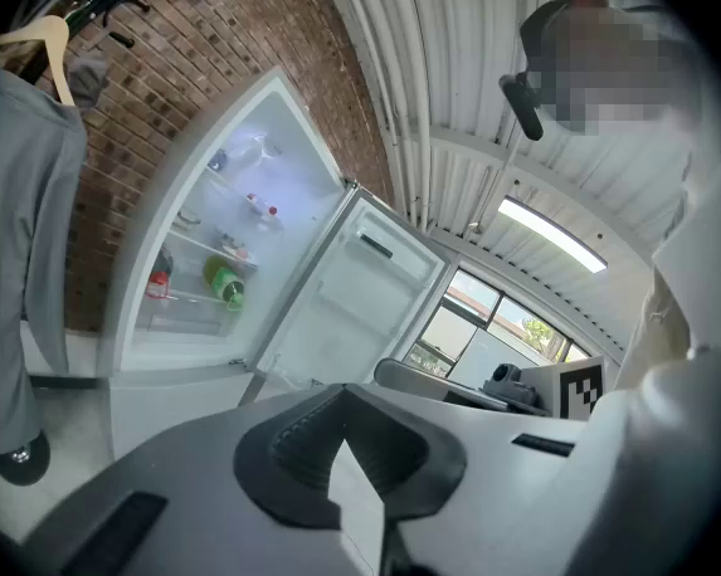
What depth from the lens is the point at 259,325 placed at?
652 millimetres

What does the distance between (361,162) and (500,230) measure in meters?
2.111

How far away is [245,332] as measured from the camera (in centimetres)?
66.2

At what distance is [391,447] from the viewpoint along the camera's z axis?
0.068m

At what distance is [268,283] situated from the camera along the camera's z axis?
0.676 m

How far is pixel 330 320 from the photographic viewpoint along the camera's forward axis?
0.663m

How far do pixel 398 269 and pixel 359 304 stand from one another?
0.195 m

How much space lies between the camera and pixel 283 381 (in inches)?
24.05

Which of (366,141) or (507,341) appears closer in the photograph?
(366,141)

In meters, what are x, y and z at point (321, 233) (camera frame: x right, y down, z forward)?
(-0.138, -0.197, 0.656)

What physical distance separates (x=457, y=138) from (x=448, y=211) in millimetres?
1352

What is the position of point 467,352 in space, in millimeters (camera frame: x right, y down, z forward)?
(1764, 1051, 2833)

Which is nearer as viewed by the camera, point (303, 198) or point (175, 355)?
point (175, 355)

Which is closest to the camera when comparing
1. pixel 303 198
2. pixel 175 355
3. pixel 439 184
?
pixel 175 355

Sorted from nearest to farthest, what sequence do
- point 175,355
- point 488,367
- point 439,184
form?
point 175,355
point 439,184
point 488,367

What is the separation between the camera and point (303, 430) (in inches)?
2.70

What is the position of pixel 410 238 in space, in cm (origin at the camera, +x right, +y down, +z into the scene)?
(19.4, -19.1, 71.0)

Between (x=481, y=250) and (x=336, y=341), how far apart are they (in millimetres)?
3291

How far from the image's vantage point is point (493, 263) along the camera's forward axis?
2.896 meters

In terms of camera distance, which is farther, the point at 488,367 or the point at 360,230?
the point at 488,367

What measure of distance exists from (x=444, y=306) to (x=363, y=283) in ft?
9.804

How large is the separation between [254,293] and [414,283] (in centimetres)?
63.0

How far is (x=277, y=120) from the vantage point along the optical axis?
0.397 m
